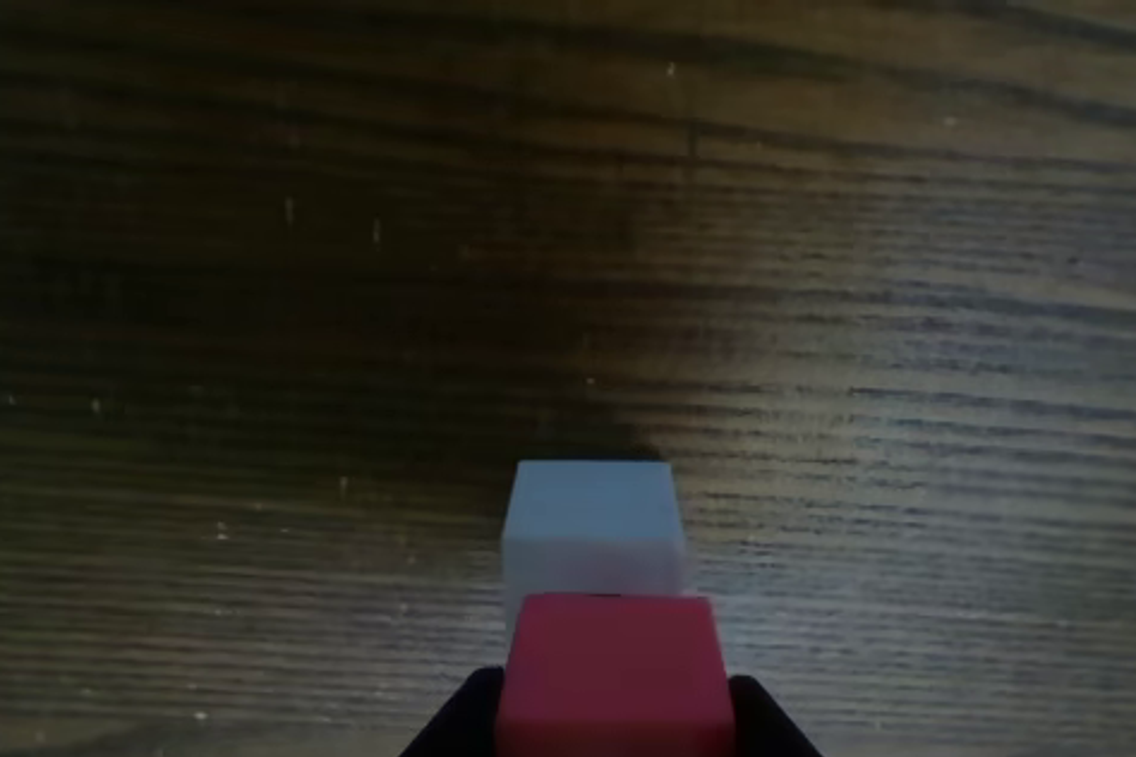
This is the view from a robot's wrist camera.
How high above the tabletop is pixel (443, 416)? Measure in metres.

Approximately 0.00 metres.

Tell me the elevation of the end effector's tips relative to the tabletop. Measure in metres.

Approximately 0.04 metres.

